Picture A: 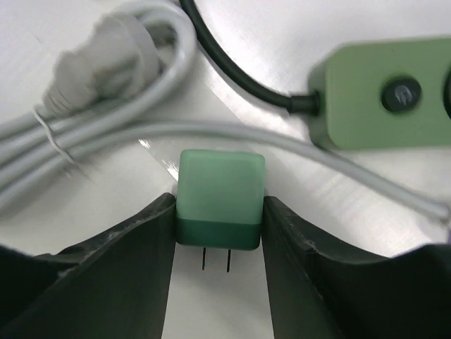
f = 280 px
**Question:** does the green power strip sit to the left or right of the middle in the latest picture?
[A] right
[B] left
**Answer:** A

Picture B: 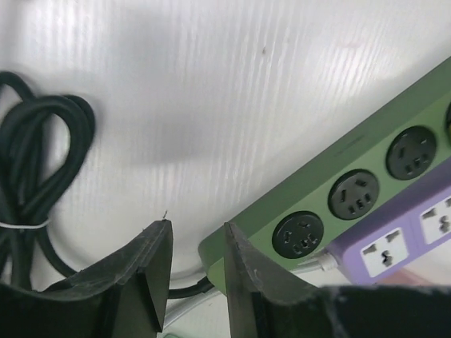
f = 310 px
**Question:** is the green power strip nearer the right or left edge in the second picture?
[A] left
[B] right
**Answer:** B

